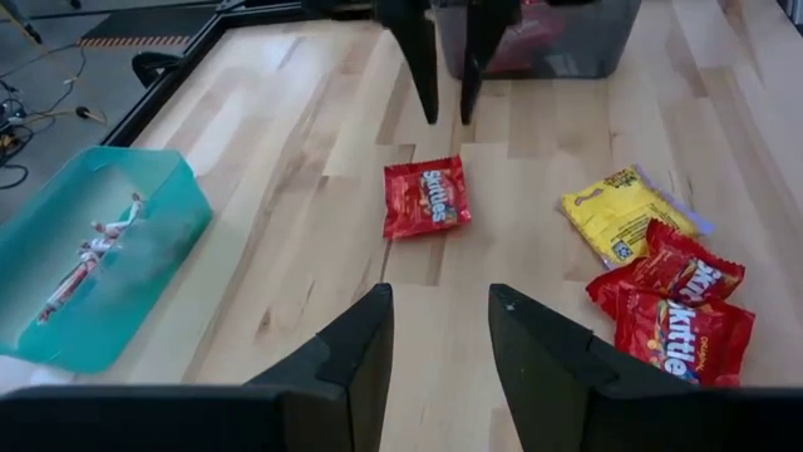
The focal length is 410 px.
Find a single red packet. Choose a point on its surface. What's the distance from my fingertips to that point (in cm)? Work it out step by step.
Where the fingertips would meet: at (442, 300), depth ≈ 11.0 cm
Single red packet: at (425, 197), depth ≈ 33.5 cm
Ahead = object depth - fingertip depth = 33.5 - 11.0 = 22.5 cm
Right of the fingertips ≈ 0.7 cm
Down from the fingertips ≈ -4.5 cm
Total distance = √(ahead² + right² + down²) = √(22.5² + 0.7² + (-4.5)²) = 23.0 cm
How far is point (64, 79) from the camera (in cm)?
272.5
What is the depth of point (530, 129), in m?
0.384
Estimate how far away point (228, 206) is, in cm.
39.4
